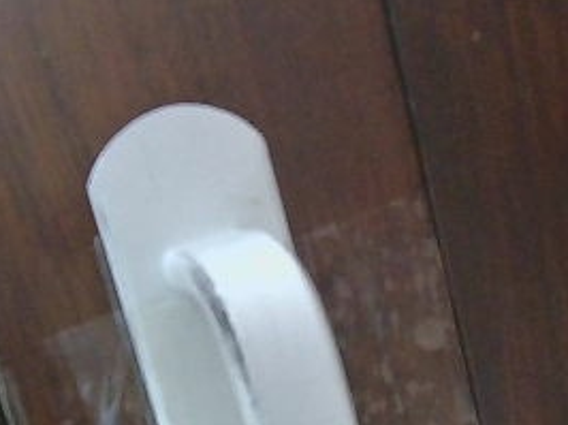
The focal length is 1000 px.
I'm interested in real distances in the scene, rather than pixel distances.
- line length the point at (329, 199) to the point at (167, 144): 3.0 cm
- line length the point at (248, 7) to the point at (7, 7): 3.8 cm
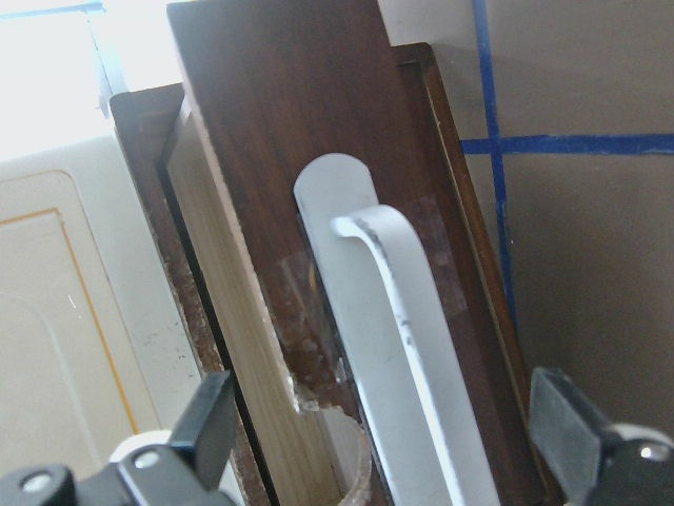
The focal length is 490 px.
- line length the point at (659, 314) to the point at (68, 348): 29.5 cm
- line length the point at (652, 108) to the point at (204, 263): 22.6 cm
